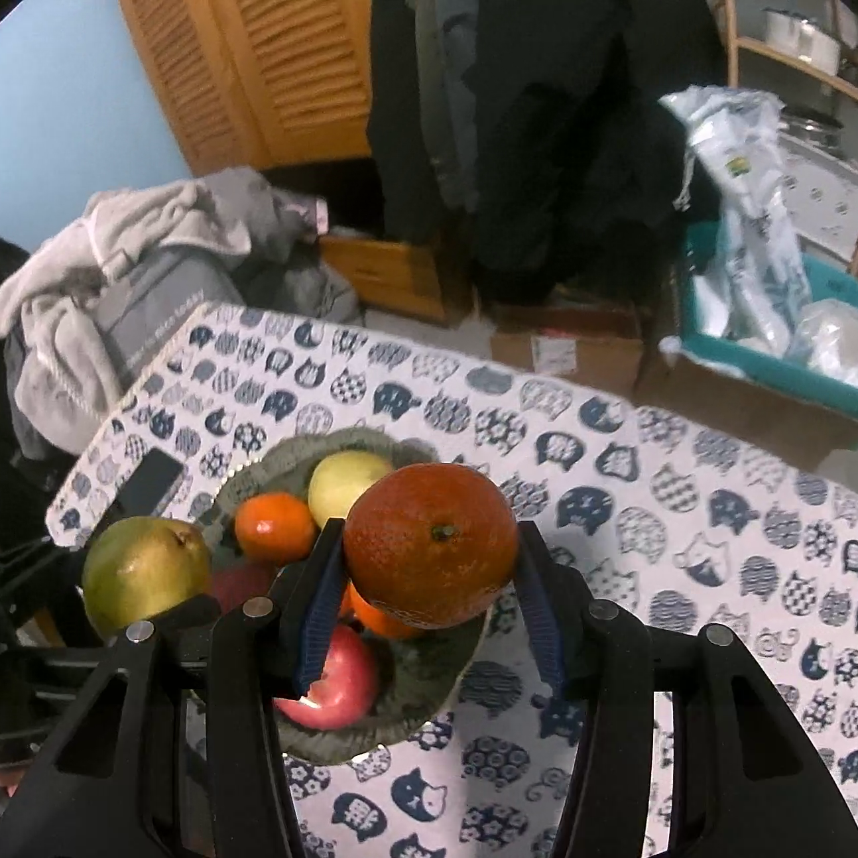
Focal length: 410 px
- Which is at a greater distance from the camera, the orange near (x=430, y=540) or the yellow-green fruit near (x=341, y=477)?
a. the orange
b. the yellow-green fruit
- b.
- The orange near (x=430, y=540) from the bowl near (x=422, y=668), distance?
a. 4 in
b. 8 in
c. 16 in
- b.
- Would a 0.92 in slot accommodate the orange near (x=430, y=540) widthwise?
a. No
b. Yes
- a.
